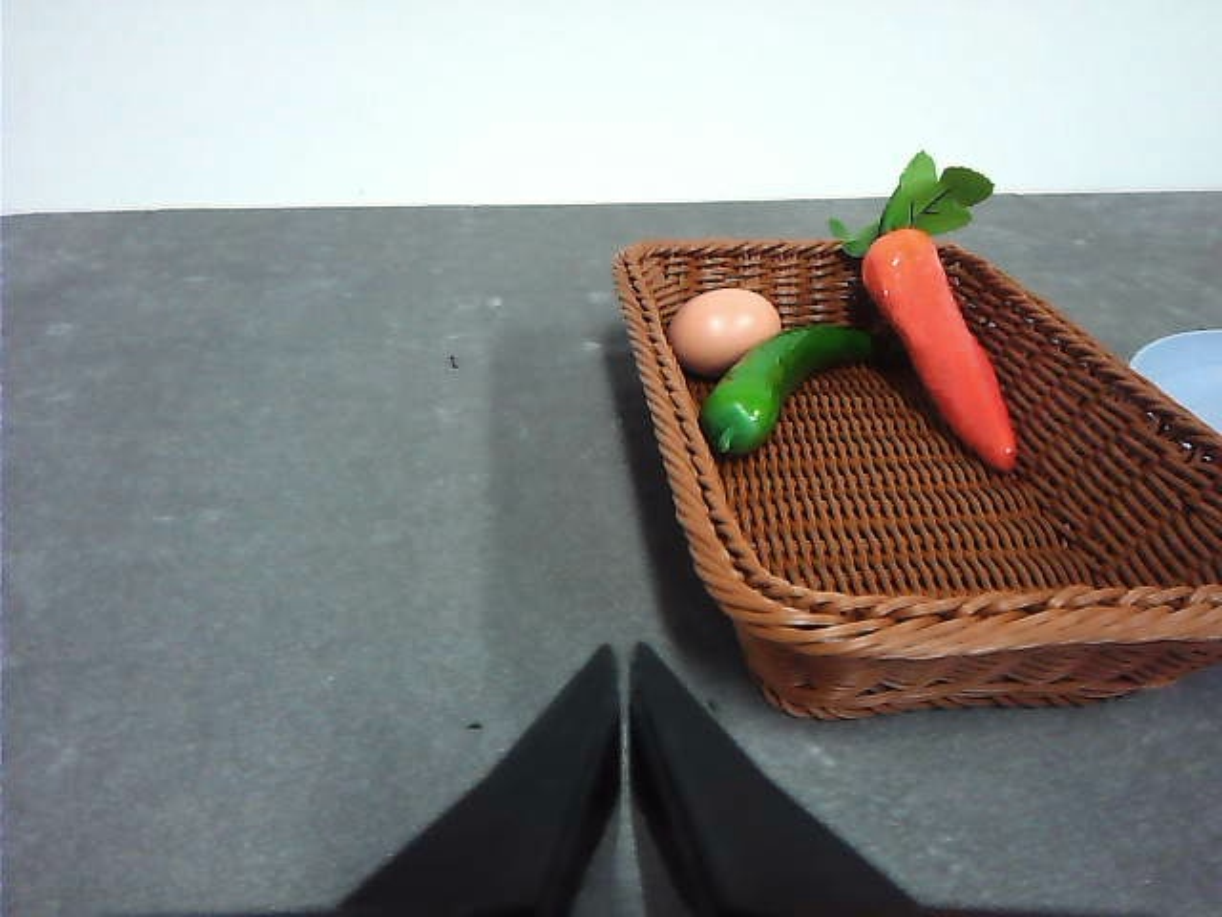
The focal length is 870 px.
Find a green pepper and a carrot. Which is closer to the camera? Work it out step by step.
Green pepper: pixel (739, 411), depth ≈ 35.7 cm
Carrot: pixel (902, 268), depth ≈ 42.3 cm
Depths: 35.7 < 42.3
Closer to the camera: green pepper
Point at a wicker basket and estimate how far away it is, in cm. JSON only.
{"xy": [888, 574], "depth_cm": 31.8}
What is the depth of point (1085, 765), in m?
0.263
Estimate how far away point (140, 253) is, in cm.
59.3
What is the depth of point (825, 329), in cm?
43.8
